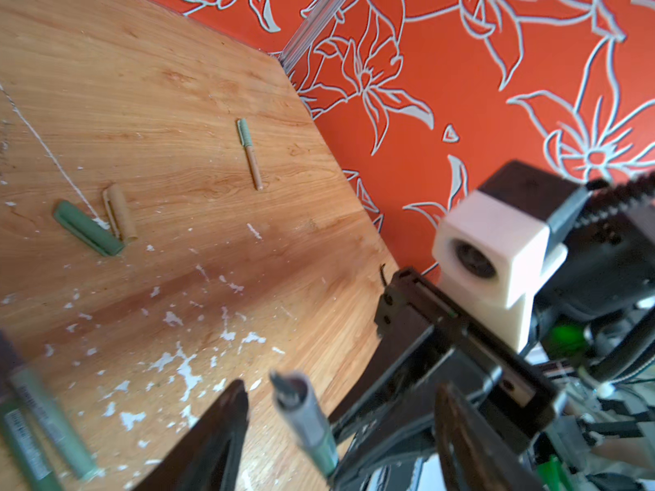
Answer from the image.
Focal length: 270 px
The segment joining the point at column 419, row 86 and the tan cap near column 120, row 212 has a length of 660 mm.
The segment joining the green cap near column 88, row 228 and the point at column 82, row 441 has a length of 156 mm.
The segment joining the point at column 50, row 436 and the point at column 124, row 455 has a length of 47 mm.
The segment joining the point at column 153, row 272 and the point at column 338, row 52 has a length of 712 mm.
The point at column 419, row 86 appears at a camera distance of 654 mm.
The camera sees the point at column 338, row 52 at a depth of 729 mm.
Relative to the camera, the tan cap near column 120, row 212 sits at a depth of 276 mm.
